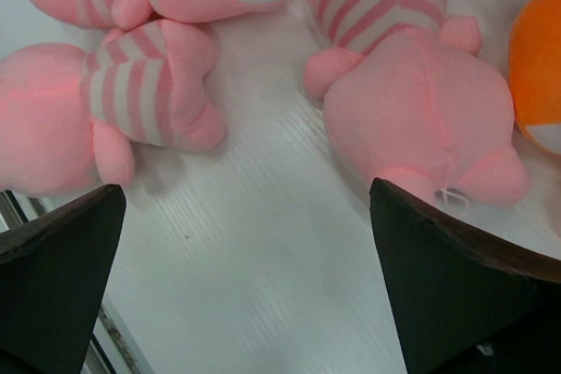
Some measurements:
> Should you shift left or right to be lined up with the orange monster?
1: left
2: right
2
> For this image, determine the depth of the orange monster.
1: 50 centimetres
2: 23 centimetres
2
